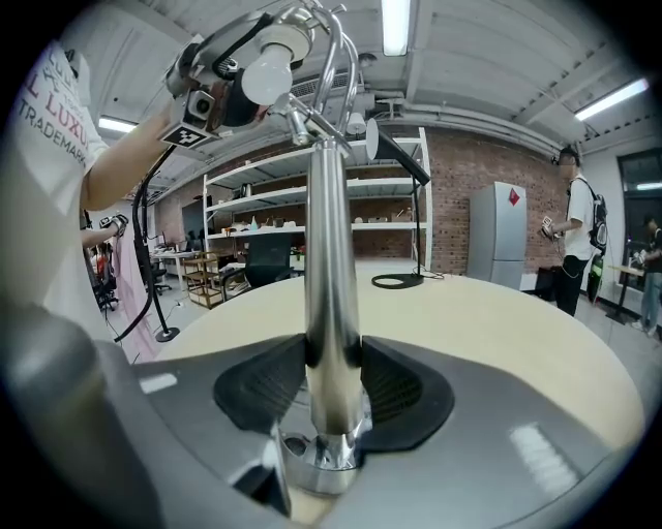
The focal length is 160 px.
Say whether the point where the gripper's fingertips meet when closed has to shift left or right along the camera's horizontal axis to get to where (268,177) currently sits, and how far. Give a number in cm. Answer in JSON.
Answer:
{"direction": "left", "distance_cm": 94.8}

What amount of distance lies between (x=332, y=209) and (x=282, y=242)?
1410mm

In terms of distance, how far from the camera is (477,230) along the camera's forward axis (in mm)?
1458

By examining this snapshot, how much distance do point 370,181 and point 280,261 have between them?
3.597 feet

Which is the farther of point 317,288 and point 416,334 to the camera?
point 416,334

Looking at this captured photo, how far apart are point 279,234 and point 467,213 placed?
7.496 feet

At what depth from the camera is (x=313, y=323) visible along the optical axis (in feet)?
0.321

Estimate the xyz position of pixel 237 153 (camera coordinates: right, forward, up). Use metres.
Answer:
(-1.681, 2.106, 1.870)

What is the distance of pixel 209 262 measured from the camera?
209.6 centimetres

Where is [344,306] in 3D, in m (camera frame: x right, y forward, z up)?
(0.006, 0.096, -0.028)

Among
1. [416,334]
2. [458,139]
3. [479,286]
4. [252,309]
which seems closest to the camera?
[416,334]

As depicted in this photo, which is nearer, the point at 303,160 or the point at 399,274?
the point at 399,274

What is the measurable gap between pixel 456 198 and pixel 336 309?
2346 mm

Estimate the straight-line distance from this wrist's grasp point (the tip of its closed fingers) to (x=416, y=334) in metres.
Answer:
0.237

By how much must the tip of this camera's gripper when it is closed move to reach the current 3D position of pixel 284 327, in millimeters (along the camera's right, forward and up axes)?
(-96, 192, -82)

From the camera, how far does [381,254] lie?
202.6cm

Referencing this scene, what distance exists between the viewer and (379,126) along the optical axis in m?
0.404

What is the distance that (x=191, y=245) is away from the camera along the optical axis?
2.366 m

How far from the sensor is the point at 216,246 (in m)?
2.518

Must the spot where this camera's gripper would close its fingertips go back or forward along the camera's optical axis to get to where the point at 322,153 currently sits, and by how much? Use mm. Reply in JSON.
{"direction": "back", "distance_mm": 27}

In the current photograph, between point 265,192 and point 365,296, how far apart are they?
2.407 metres

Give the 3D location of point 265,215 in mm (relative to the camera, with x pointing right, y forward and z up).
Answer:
(-1093, 2275, 728)

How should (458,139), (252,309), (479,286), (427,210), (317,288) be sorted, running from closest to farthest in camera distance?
1. (317,288)
2. (252,309)
3. (479,286)
4. (427,210)
5. (458,139)

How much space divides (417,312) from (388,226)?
1.165 meters

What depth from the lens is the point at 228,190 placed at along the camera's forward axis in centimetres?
239.1

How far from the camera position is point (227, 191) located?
7.876 feet

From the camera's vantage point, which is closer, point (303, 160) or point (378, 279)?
point (378, 279)
